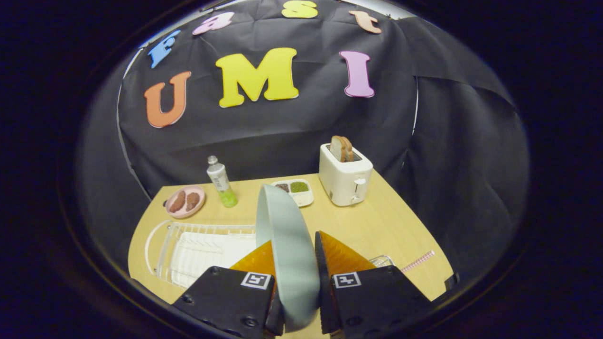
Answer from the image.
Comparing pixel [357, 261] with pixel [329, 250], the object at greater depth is pixel [329, 250].
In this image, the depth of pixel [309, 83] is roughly 571 mm.
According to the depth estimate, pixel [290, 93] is 586 mm from the camera.
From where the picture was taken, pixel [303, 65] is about 518 mm away.
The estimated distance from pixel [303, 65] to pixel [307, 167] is 578 mm.
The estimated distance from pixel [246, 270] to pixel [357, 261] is 74 mm.
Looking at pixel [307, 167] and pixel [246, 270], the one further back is pixel [307, 167].
